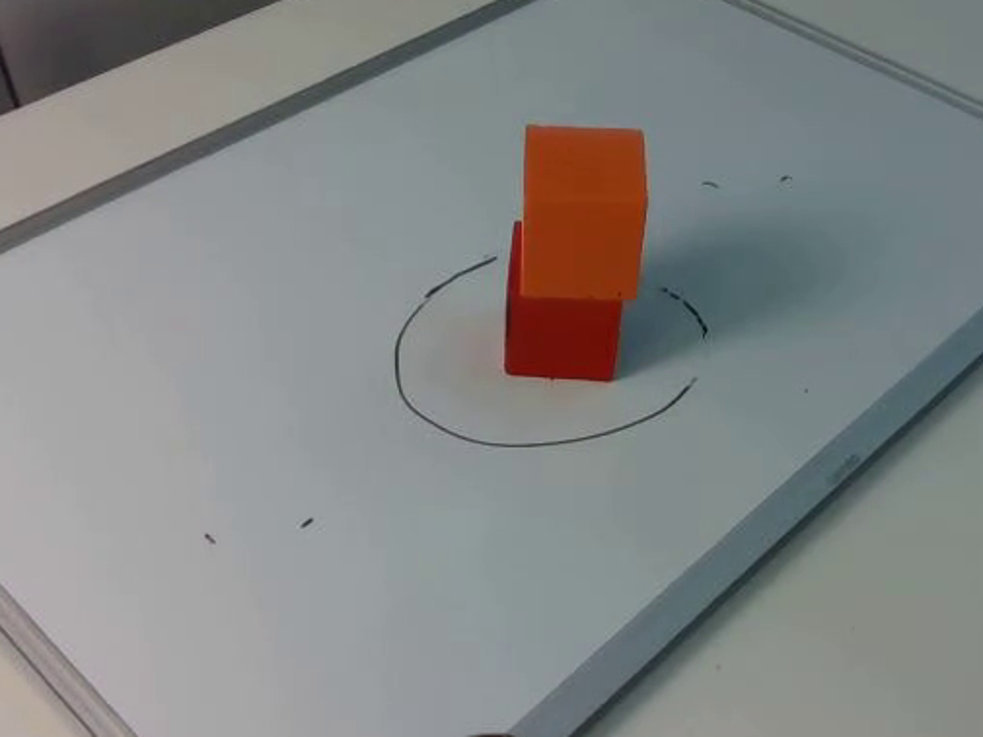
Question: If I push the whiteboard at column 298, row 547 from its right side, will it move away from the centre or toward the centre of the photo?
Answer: away from the centre

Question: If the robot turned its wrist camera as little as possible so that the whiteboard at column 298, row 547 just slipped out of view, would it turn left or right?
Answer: right

